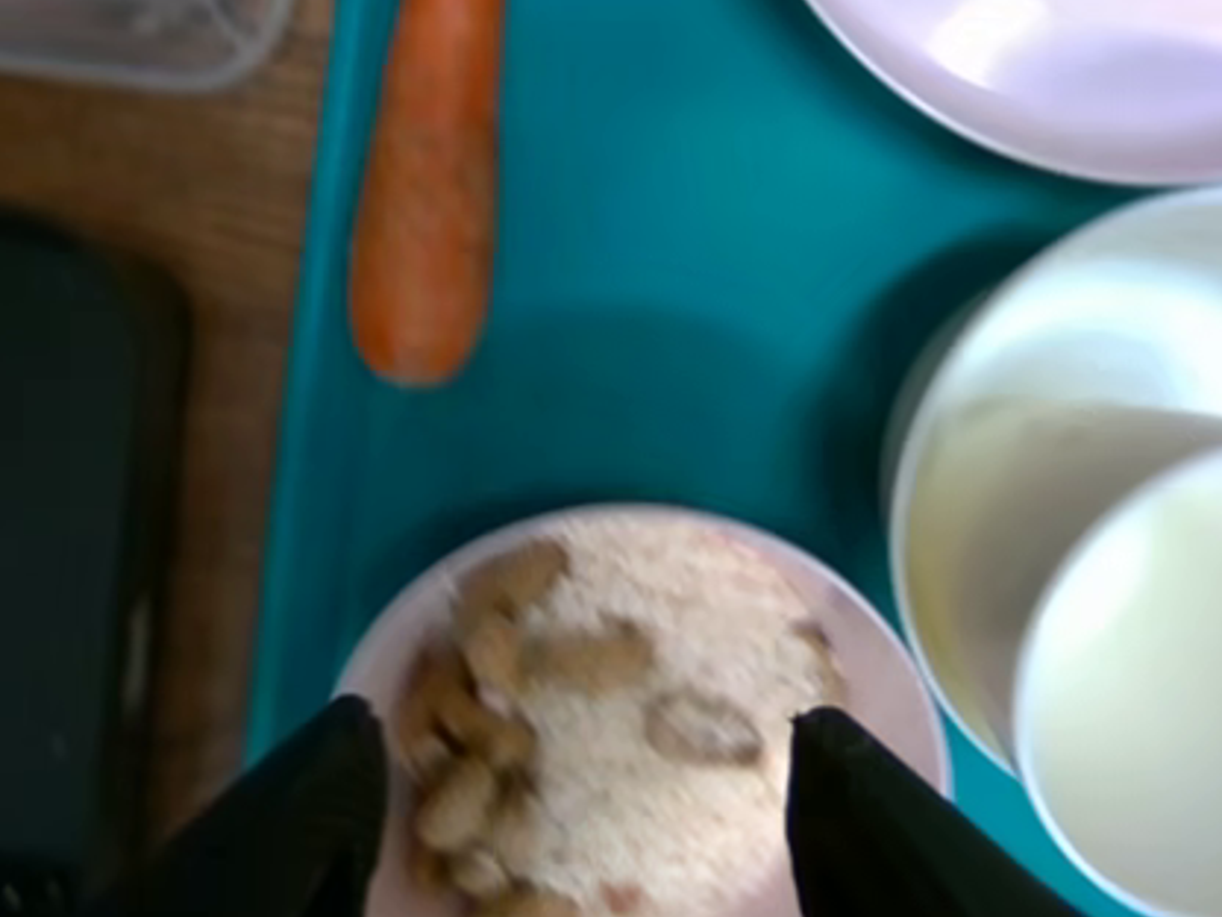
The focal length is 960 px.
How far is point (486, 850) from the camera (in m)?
0.200
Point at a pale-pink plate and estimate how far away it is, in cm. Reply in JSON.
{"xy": [1158, 27], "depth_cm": 19.6}
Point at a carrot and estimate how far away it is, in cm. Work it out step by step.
Position in the image: (427, 201)
Opposite edges: (376, 122), (496, 135)
Apparent size = sqrt((496 - 376)^2 + (135 - 122)^2) = 121 px
Physical size ≈ 2.3 cm
Distance = focal length * physical size / apparent size = 960 * 2.3 / 121 = 18.2 cm
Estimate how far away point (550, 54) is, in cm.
20.3
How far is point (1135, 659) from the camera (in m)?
0.197
